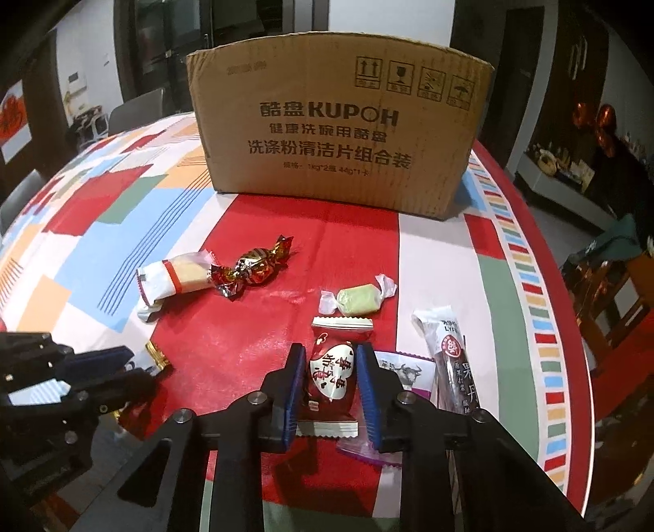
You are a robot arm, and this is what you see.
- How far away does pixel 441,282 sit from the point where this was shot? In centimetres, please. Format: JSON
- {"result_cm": 17}
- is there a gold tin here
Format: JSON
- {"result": false}
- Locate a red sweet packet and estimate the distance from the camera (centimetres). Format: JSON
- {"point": [332, 381], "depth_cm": 11}
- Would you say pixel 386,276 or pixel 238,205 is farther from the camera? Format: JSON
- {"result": "pixel 238,205"}
